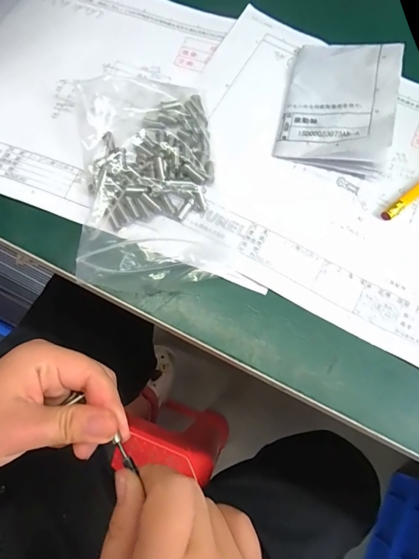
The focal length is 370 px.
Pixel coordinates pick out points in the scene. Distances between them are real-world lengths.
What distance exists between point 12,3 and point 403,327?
383 millimetres

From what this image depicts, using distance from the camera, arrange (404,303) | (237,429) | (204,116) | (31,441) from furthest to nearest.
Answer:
(237,429)
(204,116)
(404,303)
(31,441)

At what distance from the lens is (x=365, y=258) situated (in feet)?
0.792

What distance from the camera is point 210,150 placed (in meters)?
0.259

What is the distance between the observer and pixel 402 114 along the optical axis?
27.7 cm

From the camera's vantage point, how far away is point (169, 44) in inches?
11.56

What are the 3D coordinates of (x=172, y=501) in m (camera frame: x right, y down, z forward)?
(-0.017, 0.102, 0.170)

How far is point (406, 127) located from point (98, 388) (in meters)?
0.280

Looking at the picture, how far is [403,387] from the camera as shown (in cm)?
26.3

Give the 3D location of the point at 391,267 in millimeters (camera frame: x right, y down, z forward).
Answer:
(118, -8, 240)

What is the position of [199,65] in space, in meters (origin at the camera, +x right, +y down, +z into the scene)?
(-0.008, -0.168, 0.289)

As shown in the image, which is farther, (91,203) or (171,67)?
(171,67)

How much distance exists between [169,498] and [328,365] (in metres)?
0.156

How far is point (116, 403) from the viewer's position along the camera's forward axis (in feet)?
0.694

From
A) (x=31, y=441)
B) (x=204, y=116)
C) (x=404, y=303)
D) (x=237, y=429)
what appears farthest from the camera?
(x=237, y=429)

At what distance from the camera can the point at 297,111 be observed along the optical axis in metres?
0.267

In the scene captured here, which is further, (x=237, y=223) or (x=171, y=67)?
(x=171, y=67)

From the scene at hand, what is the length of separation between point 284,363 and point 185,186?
0.152 m

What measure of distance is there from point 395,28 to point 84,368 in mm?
514

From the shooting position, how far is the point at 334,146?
250 millimetres

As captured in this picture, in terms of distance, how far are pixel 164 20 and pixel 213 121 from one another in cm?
10.9

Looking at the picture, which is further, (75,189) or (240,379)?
(240,379)

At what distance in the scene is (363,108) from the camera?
0.254 metres
